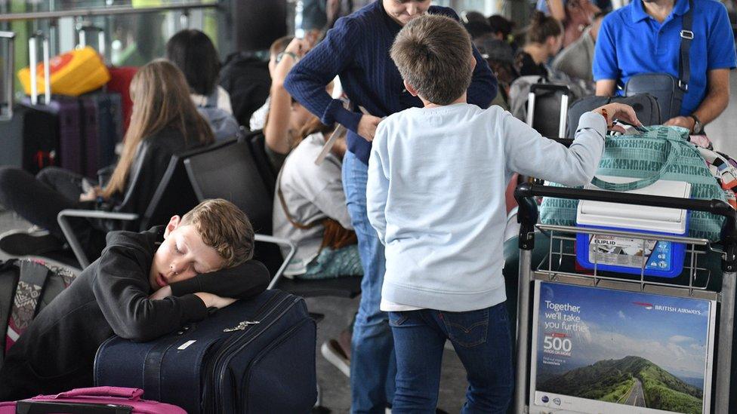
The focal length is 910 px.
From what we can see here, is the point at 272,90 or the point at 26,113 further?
the point at 26,113

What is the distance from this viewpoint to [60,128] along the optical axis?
278 inches

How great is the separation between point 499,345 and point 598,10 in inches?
191

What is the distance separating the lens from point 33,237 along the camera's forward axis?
4.10m

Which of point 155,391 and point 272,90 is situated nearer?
point 155,391

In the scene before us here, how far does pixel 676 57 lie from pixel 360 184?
1.28m

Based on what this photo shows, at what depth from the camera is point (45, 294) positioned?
2.57 m

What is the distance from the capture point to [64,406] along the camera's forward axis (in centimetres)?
188

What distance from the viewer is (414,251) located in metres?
2.34

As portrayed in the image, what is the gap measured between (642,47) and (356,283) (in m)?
1.39

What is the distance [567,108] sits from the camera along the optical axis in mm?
3764

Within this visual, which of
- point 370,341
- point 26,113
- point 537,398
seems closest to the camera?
point 537,398

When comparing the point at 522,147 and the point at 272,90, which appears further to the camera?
the point at 272,90

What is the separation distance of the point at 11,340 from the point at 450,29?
1.45 metres

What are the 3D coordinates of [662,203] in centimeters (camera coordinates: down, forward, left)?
(-1, 222, -72)

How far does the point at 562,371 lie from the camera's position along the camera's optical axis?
8.06ft

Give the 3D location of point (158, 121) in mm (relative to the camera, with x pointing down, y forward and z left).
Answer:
(-373, 3959, 909)

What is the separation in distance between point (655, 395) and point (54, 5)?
25.9ft

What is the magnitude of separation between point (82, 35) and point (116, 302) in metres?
6.58

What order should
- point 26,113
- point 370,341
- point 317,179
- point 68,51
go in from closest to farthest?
point 370,341, point 317,179, point 26,113, point 68,51

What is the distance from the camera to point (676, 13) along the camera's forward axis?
3.27m

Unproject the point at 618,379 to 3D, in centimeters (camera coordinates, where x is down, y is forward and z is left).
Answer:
(46, 243, -66)

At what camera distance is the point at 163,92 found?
3977 millimetres
